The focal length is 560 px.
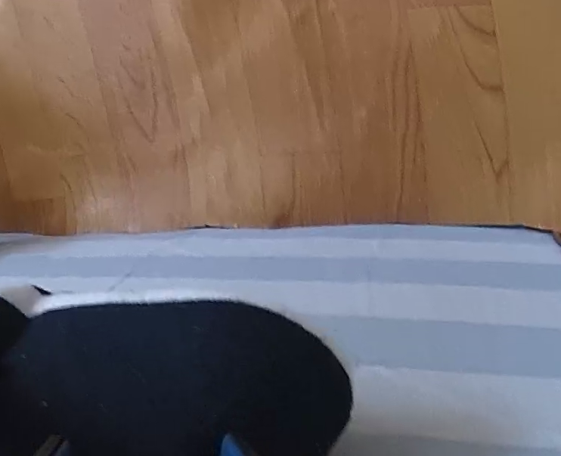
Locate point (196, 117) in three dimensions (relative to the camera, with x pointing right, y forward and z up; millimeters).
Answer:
(-88, 603, 122)

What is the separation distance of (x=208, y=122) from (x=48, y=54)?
0.702 feet

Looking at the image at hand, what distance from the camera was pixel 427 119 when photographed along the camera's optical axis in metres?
0.545

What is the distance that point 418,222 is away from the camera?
0.575 meters

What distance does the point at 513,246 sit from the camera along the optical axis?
48.4 cm

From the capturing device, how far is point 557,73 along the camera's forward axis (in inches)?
19.26

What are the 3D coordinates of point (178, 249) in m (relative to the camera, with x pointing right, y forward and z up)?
(-0.107, 0.575, -0.022)

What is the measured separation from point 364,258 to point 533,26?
0.289m

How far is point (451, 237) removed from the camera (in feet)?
1.709

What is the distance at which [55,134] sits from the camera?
2.115 ft

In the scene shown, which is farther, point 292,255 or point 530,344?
point 292,255

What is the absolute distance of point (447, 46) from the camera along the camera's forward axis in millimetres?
515

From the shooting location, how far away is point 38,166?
0.665 m

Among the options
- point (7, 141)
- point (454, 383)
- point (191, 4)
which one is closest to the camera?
point (454, 383)

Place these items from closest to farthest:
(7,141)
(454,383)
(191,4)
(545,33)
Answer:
(454,383)
(545,33)
(191,4)
(7,141)

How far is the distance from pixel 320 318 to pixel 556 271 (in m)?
0.207

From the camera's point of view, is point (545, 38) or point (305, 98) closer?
point (545, 38)

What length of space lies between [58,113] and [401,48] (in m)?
0.404

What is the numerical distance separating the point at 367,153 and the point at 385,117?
0.042 meters

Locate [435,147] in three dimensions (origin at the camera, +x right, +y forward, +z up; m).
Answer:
(0.159, 0.550, 0.083)

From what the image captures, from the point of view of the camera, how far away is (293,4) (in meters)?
0.538

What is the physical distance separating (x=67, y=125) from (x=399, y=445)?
0.546 m

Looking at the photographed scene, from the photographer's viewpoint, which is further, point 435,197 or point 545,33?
point 435,197
